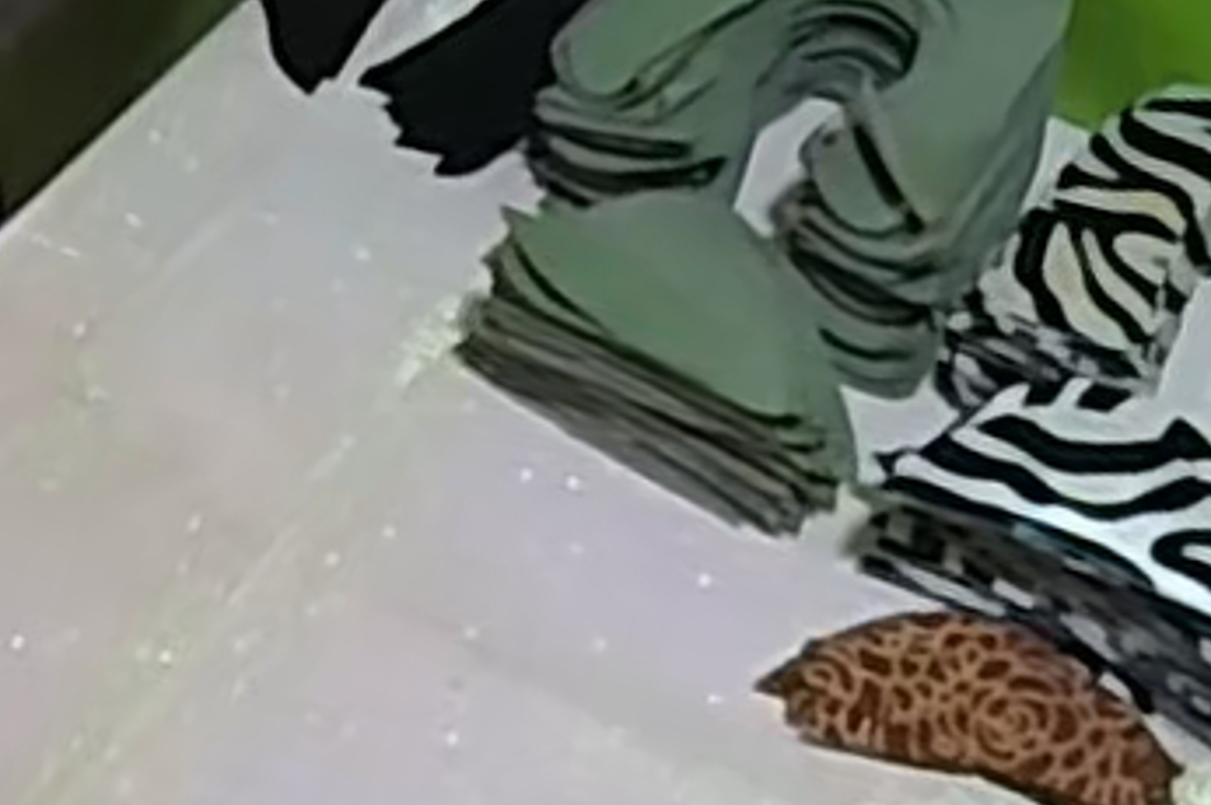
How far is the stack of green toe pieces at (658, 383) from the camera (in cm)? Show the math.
Edge pixels: (486, 255), (857, 469)
Actual size ~ 13.3 cm
Size in the image = sqrt((857 - 486)**2 + (469 - 255)**2) = 428 px
Focal length ~ 2180 px
Depth = focal length * actual size / size in the image = 2180 * 13.3 / 428 = 67.7 cm
